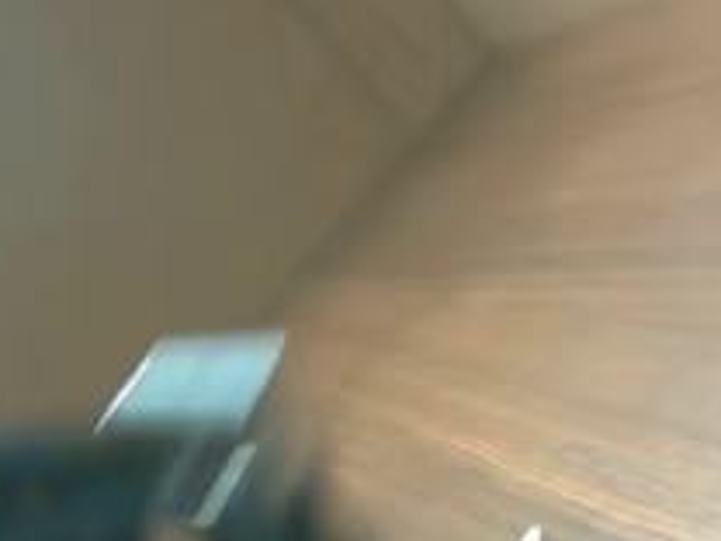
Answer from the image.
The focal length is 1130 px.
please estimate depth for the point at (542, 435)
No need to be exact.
It's 531 millimetres away.
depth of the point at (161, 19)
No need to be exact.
That's 960 millimetres.
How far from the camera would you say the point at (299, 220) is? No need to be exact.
Somewhere near 995 millimetres.
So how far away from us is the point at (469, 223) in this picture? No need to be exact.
Its depth is about 789 millimetres.
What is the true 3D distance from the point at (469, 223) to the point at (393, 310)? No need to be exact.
Approximately 80 millimetres.
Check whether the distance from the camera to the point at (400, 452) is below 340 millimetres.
no
